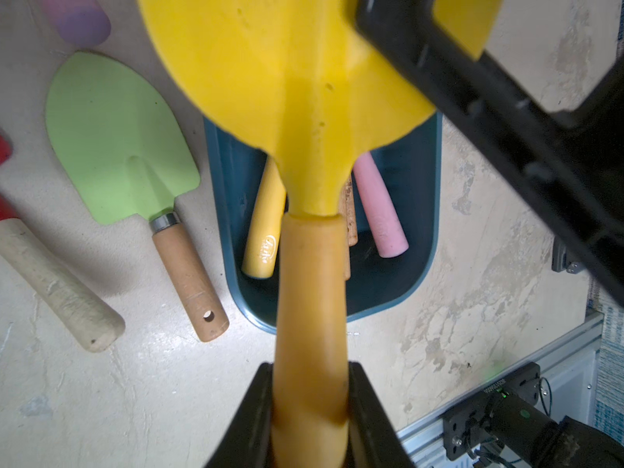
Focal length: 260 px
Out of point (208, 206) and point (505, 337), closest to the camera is point (208, 206).
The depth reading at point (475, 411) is 37.5cm.
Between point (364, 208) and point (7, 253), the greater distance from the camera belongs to point (364, 208).
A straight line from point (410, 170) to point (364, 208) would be 4.8cm long.
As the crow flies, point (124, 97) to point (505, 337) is 51.4cm.
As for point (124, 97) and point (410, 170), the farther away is point (410, 170).
